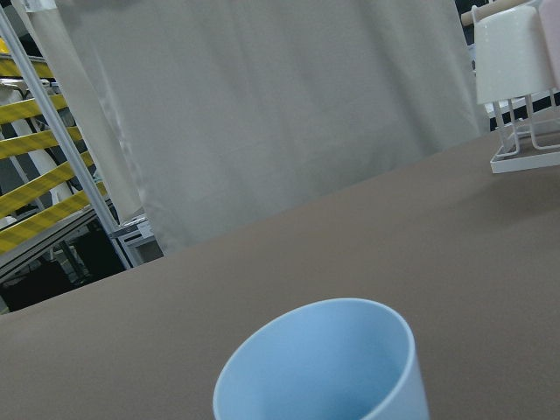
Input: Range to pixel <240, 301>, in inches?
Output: approx. 16.2 in
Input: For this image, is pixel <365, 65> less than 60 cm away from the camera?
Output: no
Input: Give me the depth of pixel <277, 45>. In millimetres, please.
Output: approx. 1121 mm
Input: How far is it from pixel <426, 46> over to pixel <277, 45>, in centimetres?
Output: approx. 40.2 cm
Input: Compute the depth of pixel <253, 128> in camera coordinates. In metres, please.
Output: approx. 1.177 m
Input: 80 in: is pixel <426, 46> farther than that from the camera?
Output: no
